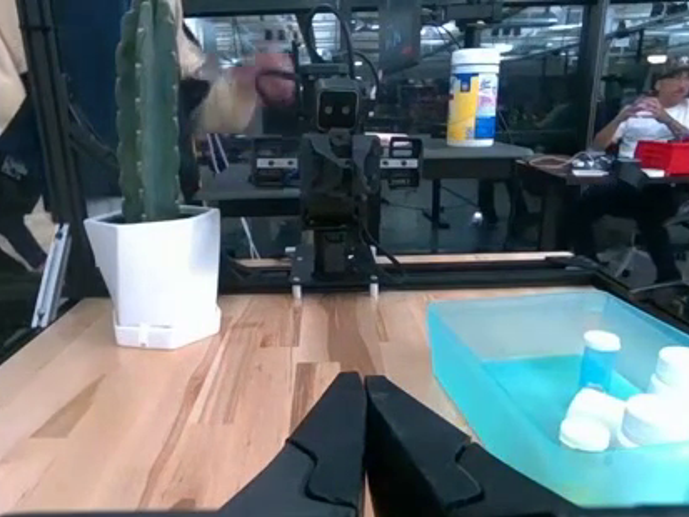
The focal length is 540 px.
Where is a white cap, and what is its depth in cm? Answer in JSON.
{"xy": [584, 434], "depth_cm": 31.9}
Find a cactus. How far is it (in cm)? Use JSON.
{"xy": [147, 50], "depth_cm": 53.6}
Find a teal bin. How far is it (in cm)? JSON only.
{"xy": [506, 341], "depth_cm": 55.2}
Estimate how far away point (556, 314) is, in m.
0.55
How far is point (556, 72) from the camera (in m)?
3.14
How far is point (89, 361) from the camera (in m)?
0.59
